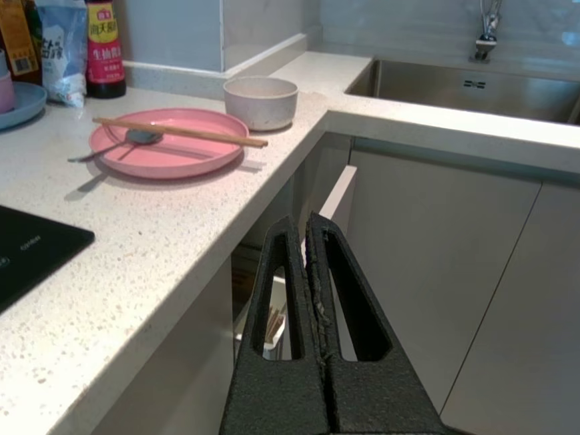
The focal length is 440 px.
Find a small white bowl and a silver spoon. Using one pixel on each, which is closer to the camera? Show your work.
Small white bowl: pixel (261, 102), depth ≈ 61.3 cm
Silver spoon: pixel (113, 147), depth ≈ 52.7 cm
Compare the depths: 52.7 < 61.3
Closer: silver spoon
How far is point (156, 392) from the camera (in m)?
0.43
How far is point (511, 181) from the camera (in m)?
0.71
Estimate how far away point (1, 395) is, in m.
0.27
